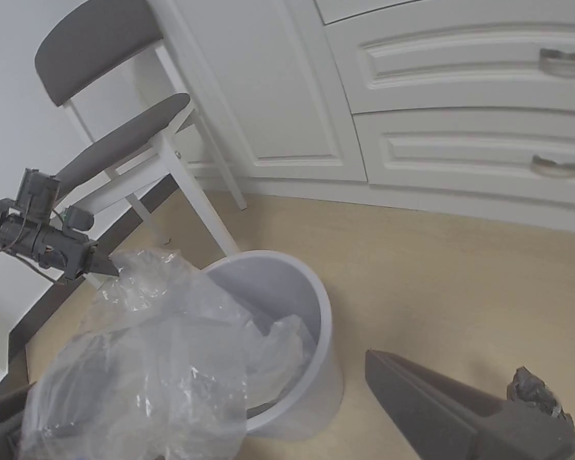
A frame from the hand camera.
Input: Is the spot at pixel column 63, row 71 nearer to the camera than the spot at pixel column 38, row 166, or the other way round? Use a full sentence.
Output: Between the spot at pixel column 38, row 166 and the spot at pixel column 63, row 71, the lens is nearest to the spot at pixel column 63, row 71.
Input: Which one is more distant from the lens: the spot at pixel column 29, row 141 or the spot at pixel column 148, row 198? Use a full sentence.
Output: Between the spot at pixel column 29, row 141 and the spot at pixel column 148, row 198, the object deeper in the scene is the spot at pixel column 148, row 198.
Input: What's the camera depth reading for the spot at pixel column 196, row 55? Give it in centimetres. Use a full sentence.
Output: Relative to the camera, the spot at pixel column 196, row 55 sits at a depth of 59 cm.
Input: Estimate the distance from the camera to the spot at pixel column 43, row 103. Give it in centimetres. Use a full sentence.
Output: From where the picture was taken, the spot at pixel column 43, row 103 is about 70 cm away.
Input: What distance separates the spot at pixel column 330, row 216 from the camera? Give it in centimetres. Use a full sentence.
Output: Relative to the camera, the spot at pixel column 330, row 216 sits at a depth of 73 cm.
